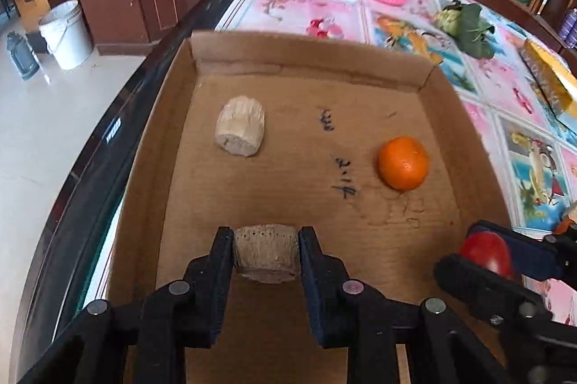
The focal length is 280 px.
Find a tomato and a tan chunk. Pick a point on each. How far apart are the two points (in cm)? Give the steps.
Tomato: at (483, 248), depth ≈ 8.7 cm
Tan chunk: at (241, 120), depth ≈ 15.6 cm
Offset in the image plane ≈ 12.4 cm
Depth offset = 15.6 - 8.7 = 6.9 cm
Straight-line distance = √(offset in the image plane² + depth offset²) = √(12.4² + 6.9²) = 14.2 cm
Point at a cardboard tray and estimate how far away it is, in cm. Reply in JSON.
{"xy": [266, 383], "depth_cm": 10.2}
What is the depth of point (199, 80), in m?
0.207
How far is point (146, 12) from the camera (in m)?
1.159
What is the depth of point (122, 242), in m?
0.108
